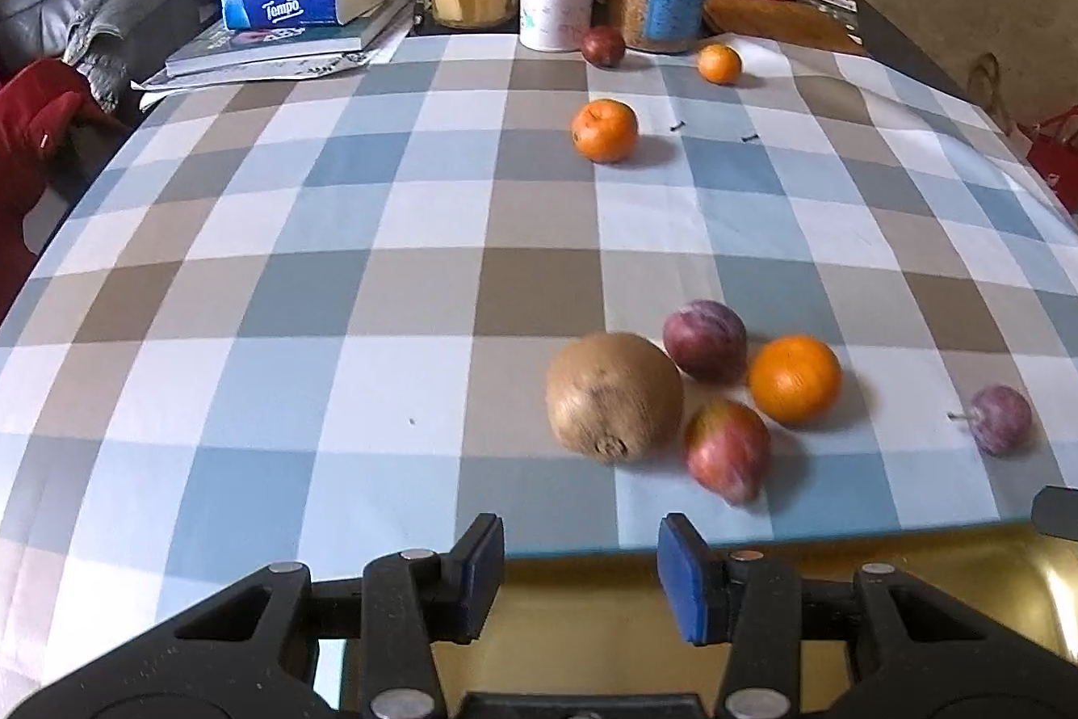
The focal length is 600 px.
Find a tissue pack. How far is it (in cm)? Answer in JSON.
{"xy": [296, 2], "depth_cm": 44.7}
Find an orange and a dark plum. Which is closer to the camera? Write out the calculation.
Orange: at (794, 378), depth ≈ 24.1 cm
Dark plum: at (603, 47), depth ≈ 43.8 cm
Depths: 24.1 < 43.8
Closer to the camera: orange
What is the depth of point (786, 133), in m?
0.418
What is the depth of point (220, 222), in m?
0.323
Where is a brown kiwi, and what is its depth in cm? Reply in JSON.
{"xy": [615, 396], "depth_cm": 21.4}
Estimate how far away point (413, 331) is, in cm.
28.0
